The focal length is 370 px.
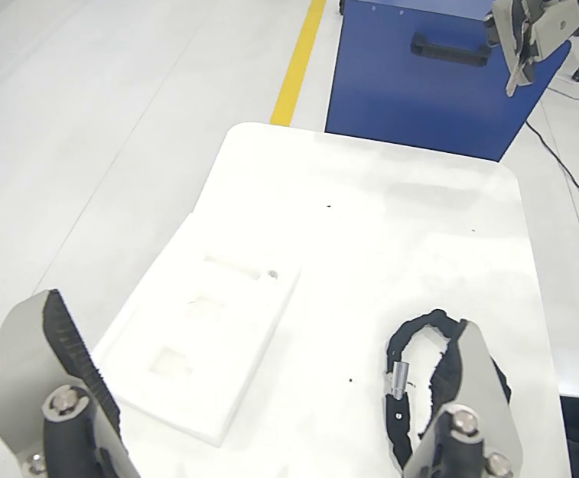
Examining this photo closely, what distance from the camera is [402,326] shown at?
1.717 feet

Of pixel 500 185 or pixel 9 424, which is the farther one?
pixel 500 185

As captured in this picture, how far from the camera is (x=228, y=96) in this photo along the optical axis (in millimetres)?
1964

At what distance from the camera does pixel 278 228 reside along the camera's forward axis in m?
0.652

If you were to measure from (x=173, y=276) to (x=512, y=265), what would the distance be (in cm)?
56.1

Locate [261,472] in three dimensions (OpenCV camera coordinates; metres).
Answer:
(-0.032, 0.276, 0.396)

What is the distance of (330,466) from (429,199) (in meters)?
0.516

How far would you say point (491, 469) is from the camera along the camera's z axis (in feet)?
0.245

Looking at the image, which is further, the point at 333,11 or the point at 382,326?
the point at 333,11

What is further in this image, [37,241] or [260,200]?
[37,241]

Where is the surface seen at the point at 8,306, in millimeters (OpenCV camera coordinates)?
(-941, 214, 1135)

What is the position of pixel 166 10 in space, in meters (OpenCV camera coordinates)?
(-0.797, -1.472, 2.538)

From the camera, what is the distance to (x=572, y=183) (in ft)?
5.800

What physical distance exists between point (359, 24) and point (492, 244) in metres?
0.473

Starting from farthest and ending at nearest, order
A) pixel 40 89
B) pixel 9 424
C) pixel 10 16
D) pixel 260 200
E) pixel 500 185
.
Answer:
pixel 10 16 > pixel 40 89 > pixel 500 185 > pixel 260 200 > pixel 9 424

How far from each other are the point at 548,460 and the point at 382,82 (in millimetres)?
721

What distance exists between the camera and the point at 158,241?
4.449 feet

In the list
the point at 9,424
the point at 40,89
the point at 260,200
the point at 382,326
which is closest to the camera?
the point at 9,424

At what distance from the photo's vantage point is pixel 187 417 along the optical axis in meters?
0.396

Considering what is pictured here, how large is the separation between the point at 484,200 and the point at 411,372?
0.403 meters

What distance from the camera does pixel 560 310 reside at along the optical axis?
4.342 feet

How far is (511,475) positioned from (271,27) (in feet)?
8.934

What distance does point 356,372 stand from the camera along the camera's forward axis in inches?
19.27
